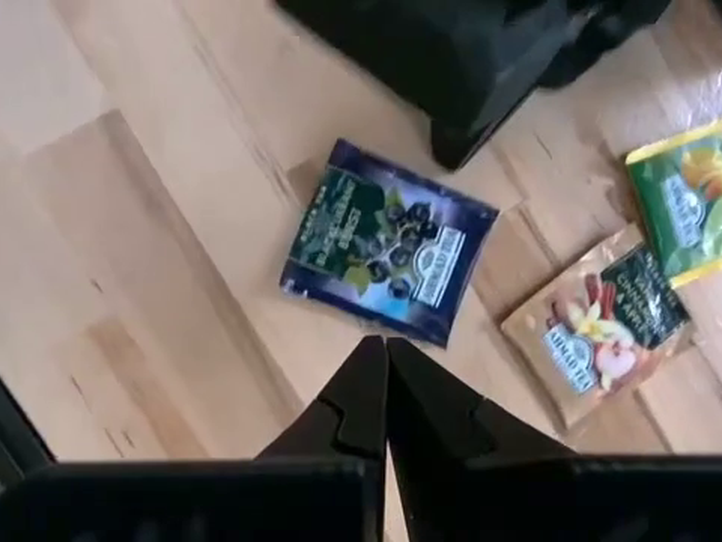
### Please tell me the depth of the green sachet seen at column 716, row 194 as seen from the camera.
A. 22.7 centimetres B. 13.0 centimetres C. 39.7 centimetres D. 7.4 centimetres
A. 22.7 centimetres

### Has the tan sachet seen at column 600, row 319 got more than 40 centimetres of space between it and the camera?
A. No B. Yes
A. No

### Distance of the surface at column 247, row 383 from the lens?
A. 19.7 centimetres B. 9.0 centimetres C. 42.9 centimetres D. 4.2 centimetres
A. 19.7 centimetres

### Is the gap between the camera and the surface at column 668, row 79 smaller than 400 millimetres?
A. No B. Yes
B. Yes

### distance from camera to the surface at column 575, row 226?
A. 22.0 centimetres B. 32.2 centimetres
A. 22.0 centimetres

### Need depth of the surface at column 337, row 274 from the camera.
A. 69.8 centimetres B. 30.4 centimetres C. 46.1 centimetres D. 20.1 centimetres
D. 20.1 centimetres

